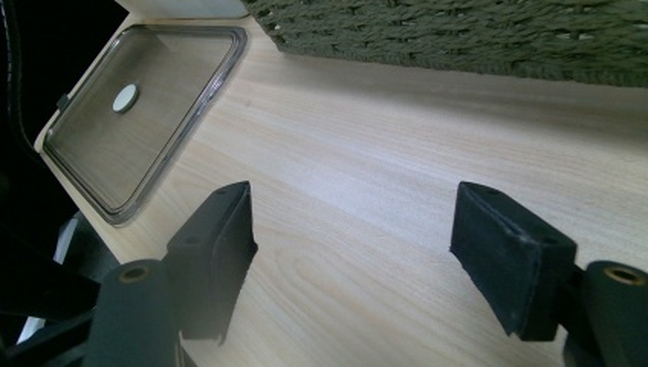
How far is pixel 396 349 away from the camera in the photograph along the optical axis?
131 millimetres

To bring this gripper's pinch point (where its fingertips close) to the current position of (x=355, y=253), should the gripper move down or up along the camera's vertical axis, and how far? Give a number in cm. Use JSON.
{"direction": "down", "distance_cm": 2.7}

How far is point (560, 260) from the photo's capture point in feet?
0.212

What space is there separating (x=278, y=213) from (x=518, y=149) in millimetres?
124

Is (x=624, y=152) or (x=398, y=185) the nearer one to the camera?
(x=624, y=152)

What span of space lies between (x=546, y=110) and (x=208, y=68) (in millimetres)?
270

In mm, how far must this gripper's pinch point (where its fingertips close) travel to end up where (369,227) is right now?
51

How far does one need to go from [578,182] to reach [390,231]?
0.075m

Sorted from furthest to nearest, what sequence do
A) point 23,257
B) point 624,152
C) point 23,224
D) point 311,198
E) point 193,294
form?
point 23,224 → point 23,257 → point 311,198 → point 624,152 → point 193,294

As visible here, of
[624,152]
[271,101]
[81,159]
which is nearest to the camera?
[624,152]

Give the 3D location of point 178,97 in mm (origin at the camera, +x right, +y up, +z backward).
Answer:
(-136, 80, -310)

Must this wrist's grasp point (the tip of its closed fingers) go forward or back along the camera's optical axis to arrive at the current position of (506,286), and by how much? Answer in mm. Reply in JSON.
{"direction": "back", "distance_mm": 38}

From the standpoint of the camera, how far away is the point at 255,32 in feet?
0.956

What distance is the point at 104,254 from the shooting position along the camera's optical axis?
1.347 metres

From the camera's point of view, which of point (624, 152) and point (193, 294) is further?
point (624, 152)

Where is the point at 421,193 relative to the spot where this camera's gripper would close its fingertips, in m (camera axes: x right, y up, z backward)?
(0.036, 0.001, -0.041)

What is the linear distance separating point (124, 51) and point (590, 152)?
51.3cm

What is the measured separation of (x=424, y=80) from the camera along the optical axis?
179 mm

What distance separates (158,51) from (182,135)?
17.4 centimetres

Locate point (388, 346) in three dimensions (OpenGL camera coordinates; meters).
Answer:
(0.026, -0.066, -0.133)

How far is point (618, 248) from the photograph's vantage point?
0.110m

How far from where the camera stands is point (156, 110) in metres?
0.321

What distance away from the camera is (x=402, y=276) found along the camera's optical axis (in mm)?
142

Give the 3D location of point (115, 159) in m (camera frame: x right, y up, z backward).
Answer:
(-0.201, 0.022, -0.320)

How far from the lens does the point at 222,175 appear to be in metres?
0.231

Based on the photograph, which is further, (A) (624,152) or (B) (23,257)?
(B) (23,257)

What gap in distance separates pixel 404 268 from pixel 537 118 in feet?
0.282
